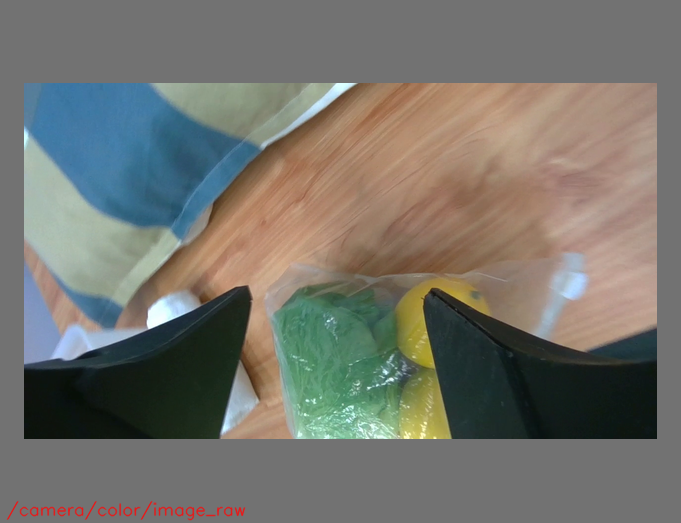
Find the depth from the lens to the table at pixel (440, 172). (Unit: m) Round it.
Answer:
Around 0.27 meters.
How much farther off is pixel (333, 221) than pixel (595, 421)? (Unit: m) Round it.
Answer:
Around 0.27 meters.
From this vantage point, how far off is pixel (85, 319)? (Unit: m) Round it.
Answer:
Around 0.68 meters.
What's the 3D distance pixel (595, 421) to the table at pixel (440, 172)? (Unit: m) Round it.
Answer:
Around 0.24 meters.
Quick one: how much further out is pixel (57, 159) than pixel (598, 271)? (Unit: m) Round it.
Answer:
Around 0.07 meters.
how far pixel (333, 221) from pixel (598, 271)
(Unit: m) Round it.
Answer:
Around 0.22 meters.
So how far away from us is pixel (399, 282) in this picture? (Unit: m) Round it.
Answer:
Around 0.30 meters.
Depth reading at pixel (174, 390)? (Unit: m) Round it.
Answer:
Around 0.08 meters.
